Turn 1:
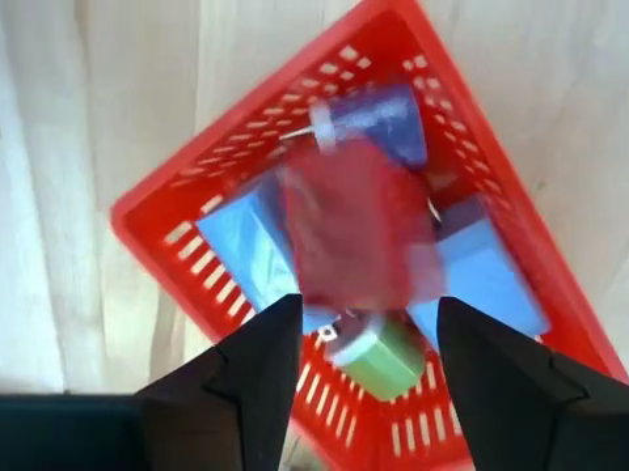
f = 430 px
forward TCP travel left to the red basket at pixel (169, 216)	4.4 cm
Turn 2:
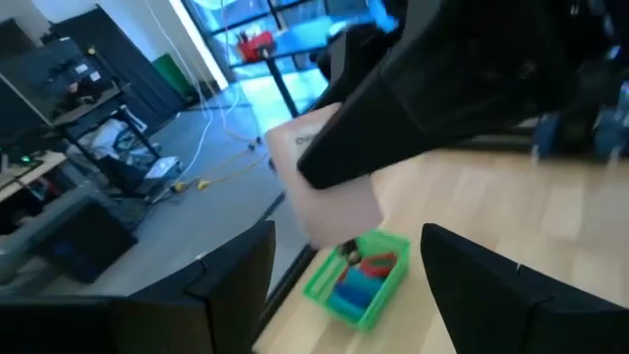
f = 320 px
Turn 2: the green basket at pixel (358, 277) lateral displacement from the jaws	5.3 cm to the right
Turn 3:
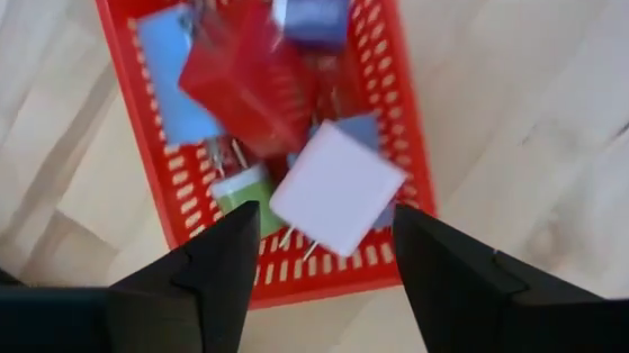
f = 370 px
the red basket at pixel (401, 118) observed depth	14.6 cm
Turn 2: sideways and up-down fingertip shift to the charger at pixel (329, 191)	0.6 cm to the left, 1.4 cm up
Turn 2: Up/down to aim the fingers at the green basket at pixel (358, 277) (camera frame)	down
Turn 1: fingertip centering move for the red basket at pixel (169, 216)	6.5 cm to the left, 1.3 cm up
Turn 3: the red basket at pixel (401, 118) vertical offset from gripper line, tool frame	1.9 cm up
